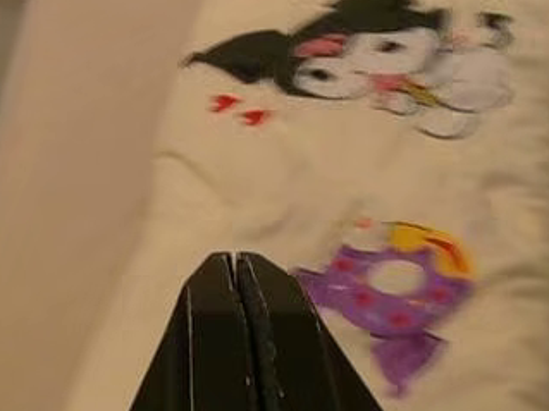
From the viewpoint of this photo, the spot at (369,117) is 547 mm away.
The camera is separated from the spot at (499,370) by 405 mm.
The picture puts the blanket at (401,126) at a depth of 538 mm.
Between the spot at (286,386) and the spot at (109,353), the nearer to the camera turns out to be the spot at (286,386).
